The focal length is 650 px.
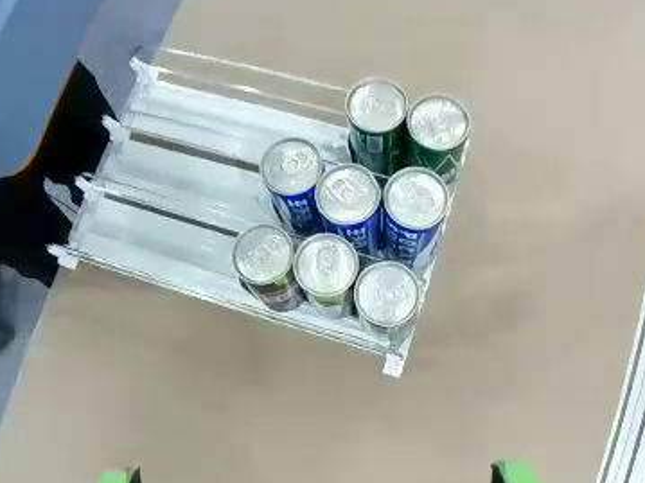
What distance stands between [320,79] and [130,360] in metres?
0.362

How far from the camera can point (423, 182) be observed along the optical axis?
505mm

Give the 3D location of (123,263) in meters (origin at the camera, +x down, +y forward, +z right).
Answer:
(0.021, 0.656, -0.209)

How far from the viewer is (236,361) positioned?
62.2cm

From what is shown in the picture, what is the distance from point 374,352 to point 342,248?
14.7cm

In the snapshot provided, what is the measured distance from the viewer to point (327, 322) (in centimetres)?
61.3

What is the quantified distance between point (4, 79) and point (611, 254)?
1.865ft

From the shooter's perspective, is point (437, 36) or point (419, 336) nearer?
point (419, 336)

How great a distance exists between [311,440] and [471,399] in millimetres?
158

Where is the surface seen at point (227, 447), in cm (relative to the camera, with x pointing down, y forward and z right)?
(19.9, 60.0, -9.2)

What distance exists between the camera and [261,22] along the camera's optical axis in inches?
28.63

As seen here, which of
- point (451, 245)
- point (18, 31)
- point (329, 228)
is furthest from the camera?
point (451, 245)

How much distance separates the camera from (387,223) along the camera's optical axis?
52.2cm

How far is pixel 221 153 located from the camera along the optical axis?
68.1 centimetres

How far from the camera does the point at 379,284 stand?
503mm

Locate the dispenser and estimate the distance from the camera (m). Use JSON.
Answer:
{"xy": [175, 139], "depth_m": 0.691}

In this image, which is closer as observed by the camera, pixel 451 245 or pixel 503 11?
pixel 451 245

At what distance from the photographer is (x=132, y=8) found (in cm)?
186.7
